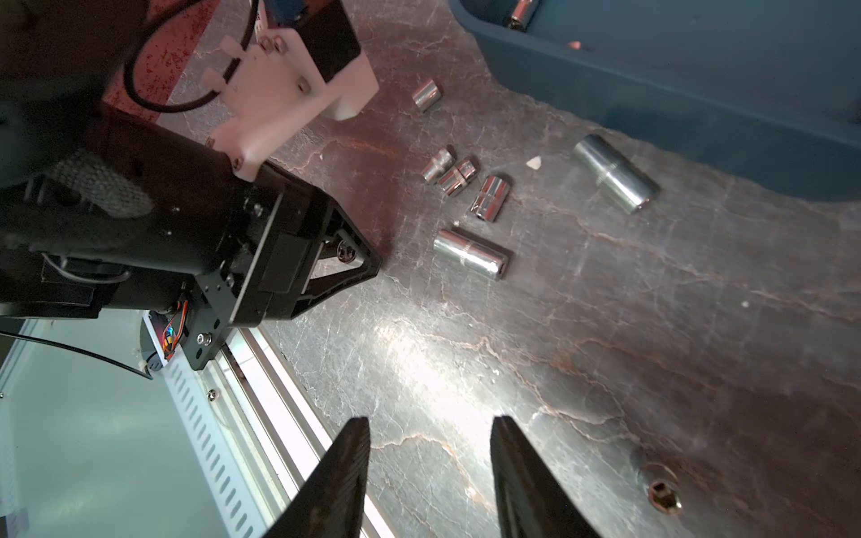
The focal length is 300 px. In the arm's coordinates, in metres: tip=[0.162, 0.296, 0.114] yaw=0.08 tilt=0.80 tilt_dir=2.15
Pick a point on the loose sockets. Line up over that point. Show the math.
Loose sockets: pixel (470, 253)
Where the gripper would land: (499, 389)
Gap right in the image ≈ -0.011 m
Gap up in the image ≈ 0.077 m
Image right, in the arm's axes = (cos(yaw), sin(yaw)) = (cos(0.08), sin(0.08)) = (0.997, 0.080)
Image up, in the arm's axes = (-sin(yaw), cos(yaw)) = (-0.080, 0.997)
Move = gap right × image right + gap up × image up = -0.011 × (0.997, 0.080) + 0.077 × (-0.080, 0.997) = (-0.017, 0.076) m
Goal = tip + move = (0.162, 0.296) + (-0.017, 0.076) = (0.145, 0.372) m
Length of the move = √((-0.017)² + 0.076²) = 0.078 m
Lined up to begin with (within 0.02 m)? 0.078 ≥ 0.02, so no
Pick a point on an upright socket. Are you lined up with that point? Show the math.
Upright socket: pixel (662, 493)
Where the gripper would land: (499, 389)
Gap right in the image ≈ 0.072 m
Gap up in the image ≈ -0.031 m
Image right, in the arm's axes = (cos(yaw), sin(yaw)) = (cos(0.08), sin(0.08)) = (0.997, 0.080)
Image up, in the arm's axes = (-sin(yaw), cos(yaw)) = (-0.080, 0.997)
Move = gap right × image right + gap up × image up = 0.072 × (0.997, 0.080) + (-0.031) × (-0.080, 0.997) = (0.074, -0.025) m
Goal = tip + move = (0.162, 0.296) + (0.074, -0.025) = (0.236, 0.271) m
Length of the move = √(0.074² + (-0.025)²) = 0.078 m
Lined up (within 0.02 m)? 0.078 ≥ 0.02, so no
